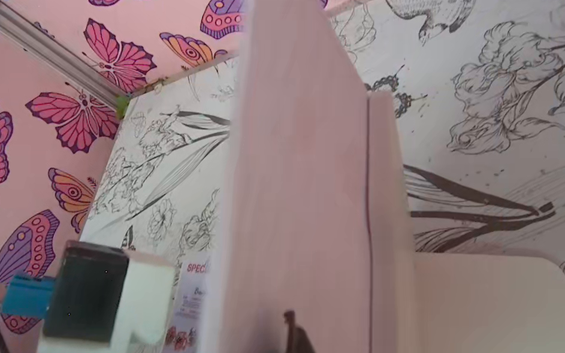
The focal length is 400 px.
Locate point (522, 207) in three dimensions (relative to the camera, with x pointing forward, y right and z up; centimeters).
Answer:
(32.6, 17.8, -1.9)

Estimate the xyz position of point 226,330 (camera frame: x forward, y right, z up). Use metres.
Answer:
(0.076, -0.010, -0.025)

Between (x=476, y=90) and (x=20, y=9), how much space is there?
0.723 metres

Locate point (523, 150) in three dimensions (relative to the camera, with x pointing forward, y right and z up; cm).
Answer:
(34.1, 19.1, 2.2)

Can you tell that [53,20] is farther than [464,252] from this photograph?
Yes

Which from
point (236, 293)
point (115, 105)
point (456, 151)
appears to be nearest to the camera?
point (236, 293)

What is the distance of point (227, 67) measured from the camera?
2.062 feet

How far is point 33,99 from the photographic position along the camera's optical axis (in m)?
0.700

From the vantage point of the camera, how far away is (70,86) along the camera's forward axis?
0.763m

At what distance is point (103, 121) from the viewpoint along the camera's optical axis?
0.820m

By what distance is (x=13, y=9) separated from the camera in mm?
652

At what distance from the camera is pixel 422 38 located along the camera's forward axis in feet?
1.439

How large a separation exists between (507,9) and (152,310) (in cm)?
40.7

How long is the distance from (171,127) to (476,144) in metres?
0.458

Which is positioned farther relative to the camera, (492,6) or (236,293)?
(492,6)

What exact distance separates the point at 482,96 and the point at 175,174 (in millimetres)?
405

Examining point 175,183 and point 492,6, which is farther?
point 175,183

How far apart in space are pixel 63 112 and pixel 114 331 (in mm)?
714

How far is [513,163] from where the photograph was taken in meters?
0.342

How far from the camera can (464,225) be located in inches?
13.55

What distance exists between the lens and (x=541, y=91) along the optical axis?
1.150 ft

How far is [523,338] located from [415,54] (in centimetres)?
26.2

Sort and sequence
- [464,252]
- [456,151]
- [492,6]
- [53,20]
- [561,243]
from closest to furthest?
1. [561,243]
2. [464,252]
3. [456,151]
4. [492,6]
5. [53,20]
